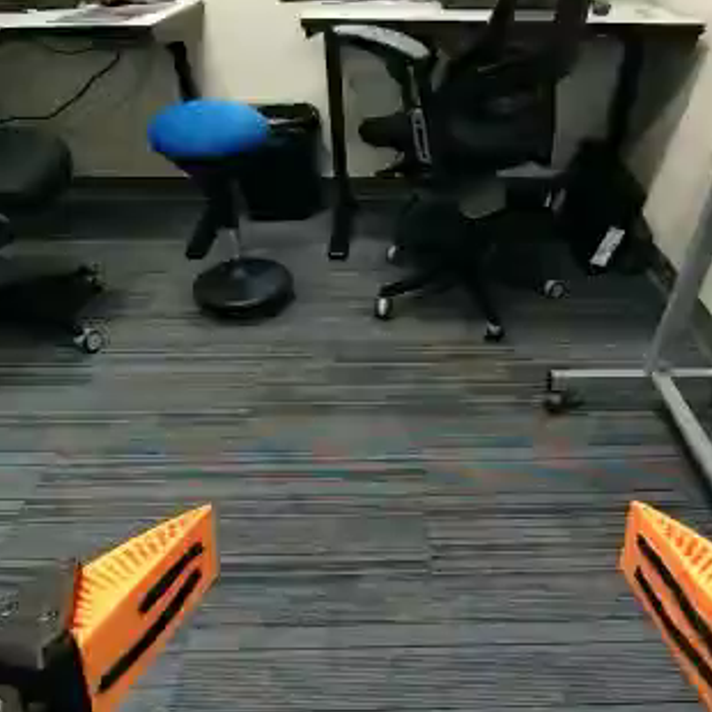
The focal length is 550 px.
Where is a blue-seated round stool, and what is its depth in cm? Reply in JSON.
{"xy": [205, 136], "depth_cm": 137.1}
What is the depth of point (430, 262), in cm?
203.1
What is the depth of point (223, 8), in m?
2.025
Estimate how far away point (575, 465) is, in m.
1.310
